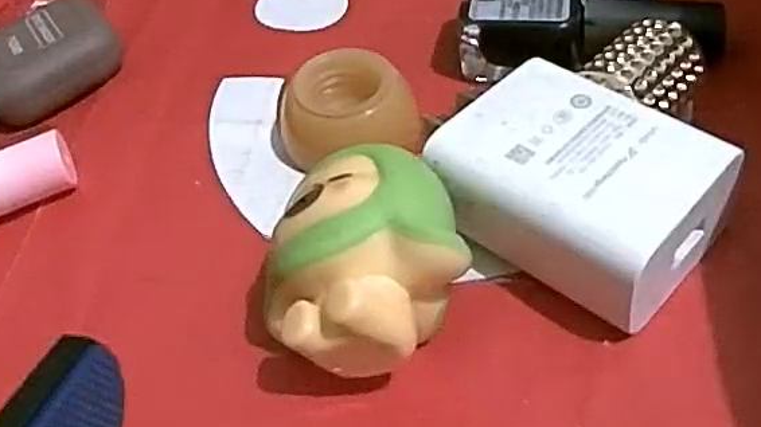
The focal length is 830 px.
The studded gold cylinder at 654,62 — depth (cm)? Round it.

About 20 centimeters from the camera.

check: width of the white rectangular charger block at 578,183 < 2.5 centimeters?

no

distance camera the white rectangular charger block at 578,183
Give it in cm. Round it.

Looks like 17 centimeters.

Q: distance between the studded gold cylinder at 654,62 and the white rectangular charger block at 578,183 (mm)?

Close to 51 millimeters.

